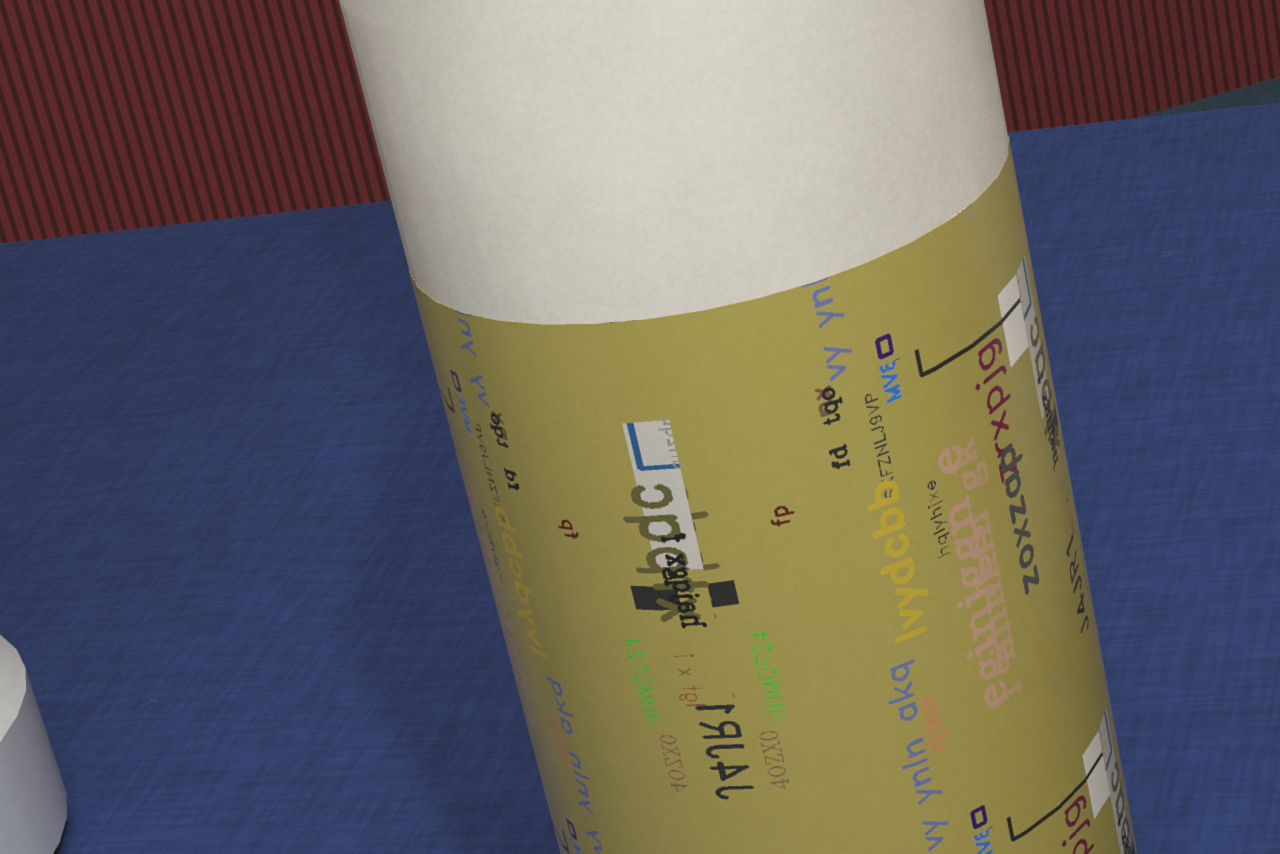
What's the depth of point (1001, 40) in this frame? 325.4 centimetres
distance point (690, 707) and point (857, 755) 2.1 centimetres
How far are point (1001, 40) and point (732, 506) from each other? 291.4 centimetres
